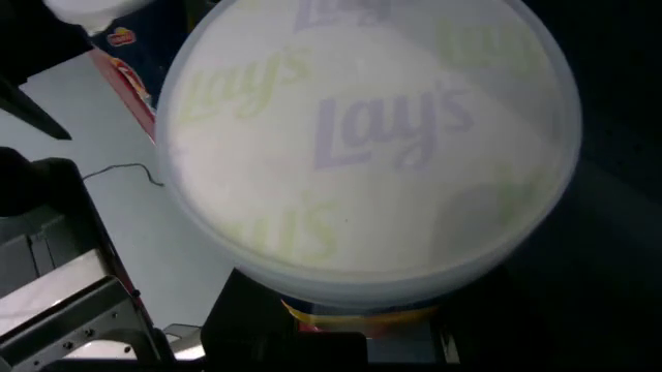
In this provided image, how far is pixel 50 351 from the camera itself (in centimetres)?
43.1

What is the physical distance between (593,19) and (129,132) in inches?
67.06

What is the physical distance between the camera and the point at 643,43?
252 mm

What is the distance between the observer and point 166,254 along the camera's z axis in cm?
128.5

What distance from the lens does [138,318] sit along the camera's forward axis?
453 millimetres

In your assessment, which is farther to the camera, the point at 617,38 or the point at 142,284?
the point at 142,284

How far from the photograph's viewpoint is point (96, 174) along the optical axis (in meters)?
1.480

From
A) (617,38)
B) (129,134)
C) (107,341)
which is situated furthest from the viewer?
(129,134)

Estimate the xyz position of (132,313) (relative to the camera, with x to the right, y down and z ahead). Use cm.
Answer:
(-26.5, 17.3, 45.7)

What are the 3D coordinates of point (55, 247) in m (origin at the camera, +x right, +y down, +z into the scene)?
(-0.387, 0.088, 0.480)

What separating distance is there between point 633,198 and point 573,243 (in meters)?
0.072

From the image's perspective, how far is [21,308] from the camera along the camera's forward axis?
431 mm

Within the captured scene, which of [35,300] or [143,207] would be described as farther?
[143,207]

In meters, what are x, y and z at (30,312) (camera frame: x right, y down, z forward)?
(-0.377, 0.161, 0.429)

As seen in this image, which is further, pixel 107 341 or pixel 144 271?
pixel 144 271

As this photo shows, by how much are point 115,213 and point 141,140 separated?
0.346m

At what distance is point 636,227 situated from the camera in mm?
297

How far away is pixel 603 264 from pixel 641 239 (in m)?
0.040

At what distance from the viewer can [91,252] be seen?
0.478 m

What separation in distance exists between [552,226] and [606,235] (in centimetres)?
4.2

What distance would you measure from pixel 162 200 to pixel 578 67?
142.6cm

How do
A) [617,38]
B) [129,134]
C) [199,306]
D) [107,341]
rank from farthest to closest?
[129,134], [199,306], [107,341], [617,38]

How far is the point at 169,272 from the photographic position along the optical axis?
1251 mm
